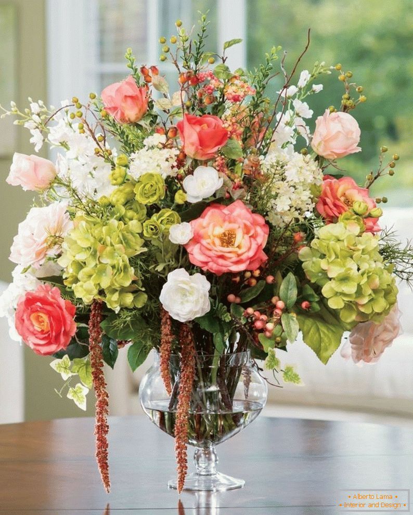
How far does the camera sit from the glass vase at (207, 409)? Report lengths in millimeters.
1990 mm
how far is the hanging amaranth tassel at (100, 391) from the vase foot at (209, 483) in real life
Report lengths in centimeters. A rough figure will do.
25 cm
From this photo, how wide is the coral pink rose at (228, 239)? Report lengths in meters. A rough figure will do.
0.12 m
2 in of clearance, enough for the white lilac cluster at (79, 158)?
No
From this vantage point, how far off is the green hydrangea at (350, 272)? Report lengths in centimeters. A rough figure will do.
187 cm
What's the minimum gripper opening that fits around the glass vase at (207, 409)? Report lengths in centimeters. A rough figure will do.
18 cm
